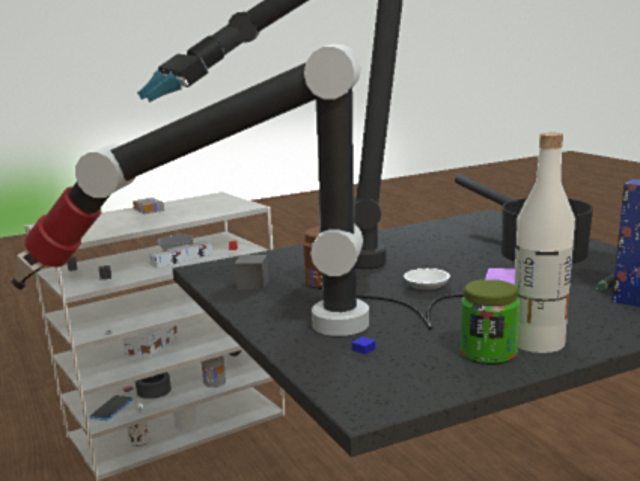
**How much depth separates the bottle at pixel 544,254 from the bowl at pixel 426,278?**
Approximately 13.9 inches.

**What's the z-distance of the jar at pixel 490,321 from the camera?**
Approximately 39.5 inches.

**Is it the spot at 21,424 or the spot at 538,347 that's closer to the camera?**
The spot at 538,347.

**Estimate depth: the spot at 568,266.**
Approximately 40.7 inches.

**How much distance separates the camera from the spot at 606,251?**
Approximately 59.0 inches.

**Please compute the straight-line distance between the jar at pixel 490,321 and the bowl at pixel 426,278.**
Approximately 14.6 inches.

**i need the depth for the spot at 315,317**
Approximately 45.5 inches.

